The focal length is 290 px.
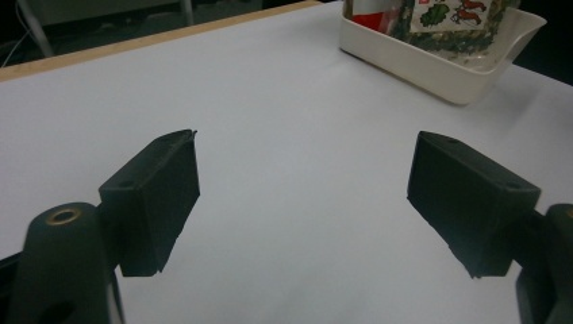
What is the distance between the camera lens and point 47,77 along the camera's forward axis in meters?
0.336

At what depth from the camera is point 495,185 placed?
73 mm

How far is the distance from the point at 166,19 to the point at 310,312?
2.336 meters

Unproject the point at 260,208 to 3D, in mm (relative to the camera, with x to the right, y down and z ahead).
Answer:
(-21, 37, 235)

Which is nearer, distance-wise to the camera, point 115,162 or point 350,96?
point 115,162

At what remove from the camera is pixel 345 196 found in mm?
252

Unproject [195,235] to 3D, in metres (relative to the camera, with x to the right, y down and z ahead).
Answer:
(-0.066, 0.053, 0.213)

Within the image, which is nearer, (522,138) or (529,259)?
(529,259)

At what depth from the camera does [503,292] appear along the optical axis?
0.204 meters

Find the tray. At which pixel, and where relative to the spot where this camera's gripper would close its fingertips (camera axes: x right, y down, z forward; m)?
[433, 64], offset (0.178, -0.118, 0.256)

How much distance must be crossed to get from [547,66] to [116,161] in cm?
66.4

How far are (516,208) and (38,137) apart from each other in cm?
34.8

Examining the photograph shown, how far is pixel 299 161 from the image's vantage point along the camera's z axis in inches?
10.91

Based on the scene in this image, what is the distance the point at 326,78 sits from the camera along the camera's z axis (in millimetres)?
396

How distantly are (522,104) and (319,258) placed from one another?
15.18 inches

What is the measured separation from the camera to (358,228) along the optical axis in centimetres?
23.1

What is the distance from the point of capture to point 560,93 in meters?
0.436

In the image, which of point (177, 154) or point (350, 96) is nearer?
point (177, 154)
